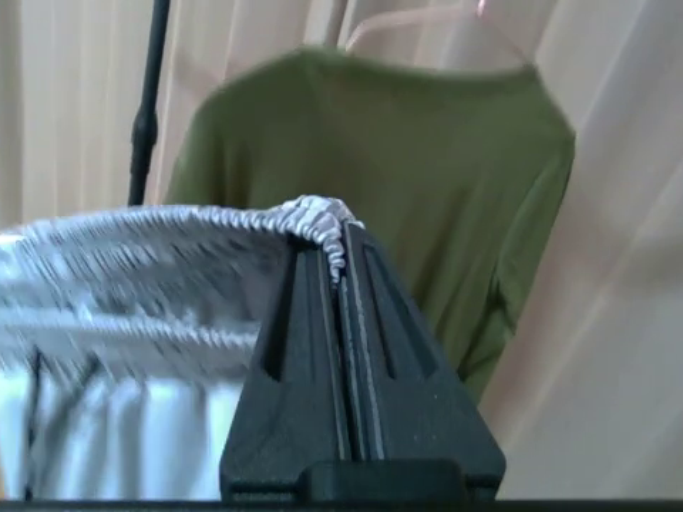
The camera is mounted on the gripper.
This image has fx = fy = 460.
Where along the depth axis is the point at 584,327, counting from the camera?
578 millimeters

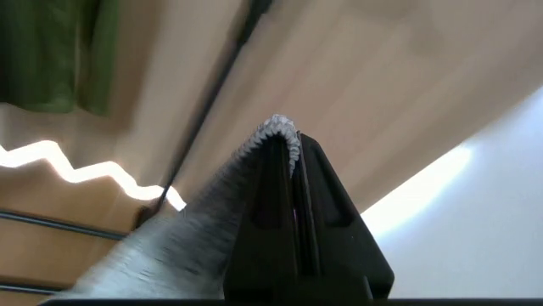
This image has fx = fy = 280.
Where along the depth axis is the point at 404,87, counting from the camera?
689 millimeters

